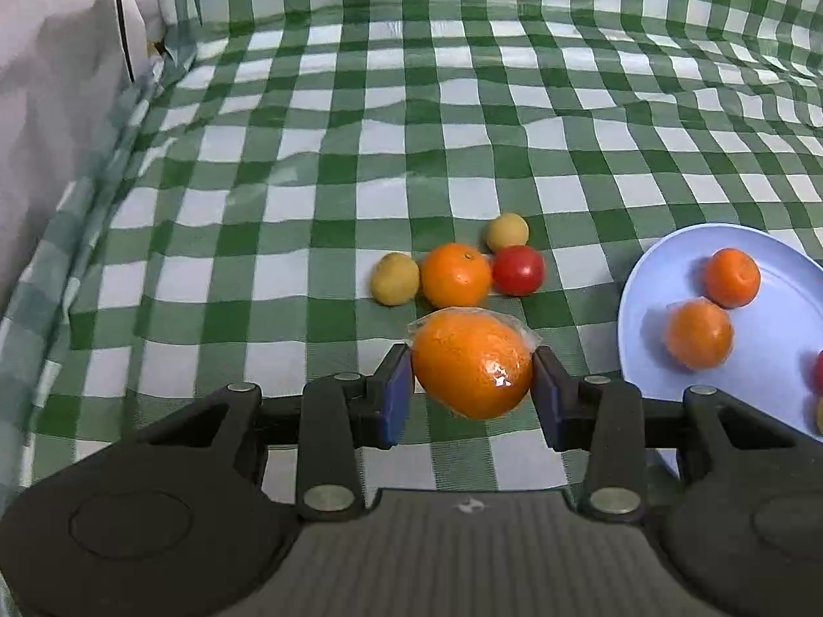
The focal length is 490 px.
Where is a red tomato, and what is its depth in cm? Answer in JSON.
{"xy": [518, 270], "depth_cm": 26.6}
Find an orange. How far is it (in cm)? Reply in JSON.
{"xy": [471, 362], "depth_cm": 13.5}
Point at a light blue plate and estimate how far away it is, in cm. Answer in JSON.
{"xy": [801, 311], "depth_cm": 27.4}
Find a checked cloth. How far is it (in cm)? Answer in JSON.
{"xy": [620, 25], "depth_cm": 49.3}
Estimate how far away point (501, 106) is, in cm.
37.9
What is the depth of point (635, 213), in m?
0.322
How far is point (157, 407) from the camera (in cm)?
19.4
